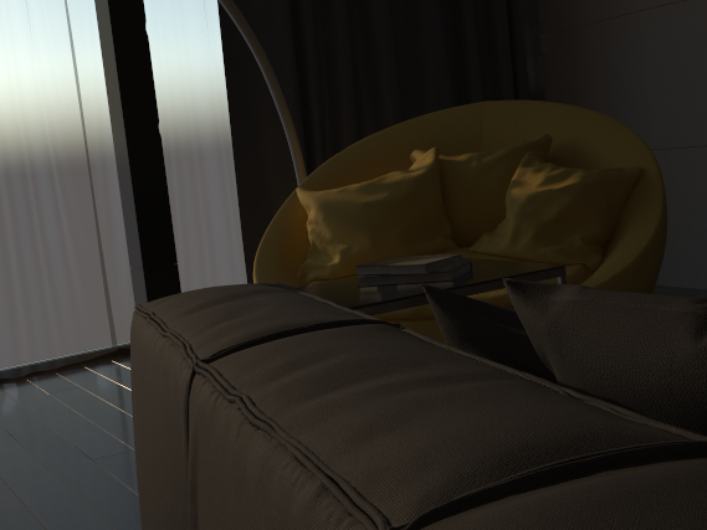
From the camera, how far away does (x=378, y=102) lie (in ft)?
18.8

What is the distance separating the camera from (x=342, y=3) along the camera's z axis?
18.2 feet

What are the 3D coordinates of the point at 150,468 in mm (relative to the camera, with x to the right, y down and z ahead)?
(-290, 292, 1627)

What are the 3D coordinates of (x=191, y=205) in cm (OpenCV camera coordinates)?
(-80, -30, 555)

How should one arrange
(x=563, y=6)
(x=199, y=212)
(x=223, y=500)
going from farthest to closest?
(x=563, y=6) → (x=199, y=212) → (x=223, y=500)

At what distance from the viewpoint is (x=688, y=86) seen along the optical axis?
5.07 metres

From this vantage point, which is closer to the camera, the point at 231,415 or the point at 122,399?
the point at 231,415

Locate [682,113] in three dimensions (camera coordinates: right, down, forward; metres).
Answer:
(1.59, -0.73, 5.14)

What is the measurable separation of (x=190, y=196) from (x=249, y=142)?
1.49ft

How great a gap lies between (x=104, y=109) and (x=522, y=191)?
241cm

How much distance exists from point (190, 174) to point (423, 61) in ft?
4.57

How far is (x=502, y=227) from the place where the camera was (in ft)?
12.5

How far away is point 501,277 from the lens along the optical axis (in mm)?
2417

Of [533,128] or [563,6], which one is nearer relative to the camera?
[533,128]

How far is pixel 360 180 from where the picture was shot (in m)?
4.37

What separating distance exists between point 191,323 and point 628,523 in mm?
1097

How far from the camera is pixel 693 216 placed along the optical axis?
518cm

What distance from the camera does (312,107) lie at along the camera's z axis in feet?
18.0

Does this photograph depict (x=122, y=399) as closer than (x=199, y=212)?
Yes

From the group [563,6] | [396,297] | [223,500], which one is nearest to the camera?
[223,500]

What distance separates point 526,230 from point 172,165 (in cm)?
235

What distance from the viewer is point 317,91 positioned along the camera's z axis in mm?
5490

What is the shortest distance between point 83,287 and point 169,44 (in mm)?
1265
